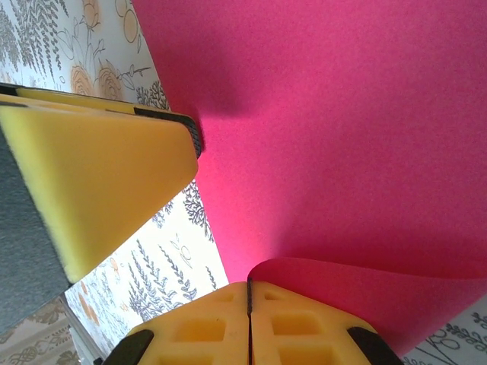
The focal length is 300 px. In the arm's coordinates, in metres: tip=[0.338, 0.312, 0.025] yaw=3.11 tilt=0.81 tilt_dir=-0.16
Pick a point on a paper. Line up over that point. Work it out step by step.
Paper: pixel (365, 296)
Spot straight below the gripper: (275, 277)
Gap right in the image ≈ 0.033 m
Gap up in the image ≈ 0.016 m, after correcting for the viewing angle (in raw pixels, the point is below the landing spot)
Image right, in the arm's axes = (cos(yaw), sin(yaw)) = (cos(3.11), sin(3.11)) = (-1.000, 0.032)
Image up, in the arm's axes = (-sin(yaw), cos(yaw)) = (-0.032, -1.000)
Move = gap right * image right + gap up * image up = 0.033 * (-1.000, 0.032) + 0.016 * (-0.032, -1.000) = (-0.034, -0.015) m
Goal = tip + move = (0.338, 0.312) + (-0.034, -0.015) = (0.304, 0.297) m
Length of the move = sqrt((-0.034)^2 + (-0.015)^2) = 0.037 m
Lined up already (within 0.02 m)? 0.037 >= 0.02, so no
